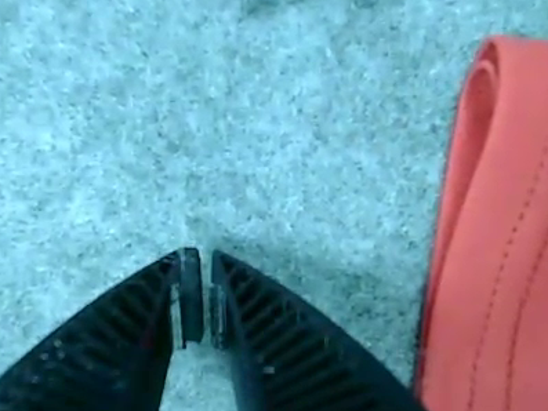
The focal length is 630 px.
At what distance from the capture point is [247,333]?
0.100 meters

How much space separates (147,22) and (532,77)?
6.9cm

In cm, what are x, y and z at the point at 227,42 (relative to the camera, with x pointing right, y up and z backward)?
(-0.9, 3.2, -11.9)

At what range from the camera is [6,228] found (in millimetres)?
125

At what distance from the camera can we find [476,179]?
110 millimetres

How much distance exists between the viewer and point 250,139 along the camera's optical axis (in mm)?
122

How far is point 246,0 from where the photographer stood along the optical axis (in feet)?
0.387

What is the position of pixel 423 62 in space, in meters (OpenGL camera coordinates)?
(0.028, 0.027, -0.120)

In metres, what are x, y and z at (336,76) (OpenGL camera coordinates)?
(0.012, 0.025, -0.120)

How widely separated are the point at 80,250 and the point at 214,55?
0.047 m

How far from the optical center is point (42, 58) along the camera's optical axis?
0.120m

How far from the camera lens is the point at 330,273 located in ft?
0.411

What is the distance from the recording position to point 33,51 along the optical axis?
11.9cm

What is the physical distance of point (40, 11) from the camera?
11.8 cm

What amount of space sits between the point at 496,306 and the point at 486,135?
0.100 ft

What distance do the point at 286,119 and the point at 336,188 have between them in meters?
0.017

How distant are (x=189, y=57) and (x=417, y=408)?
0.241ft

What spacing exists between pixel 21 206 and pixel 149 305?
3.9 cm
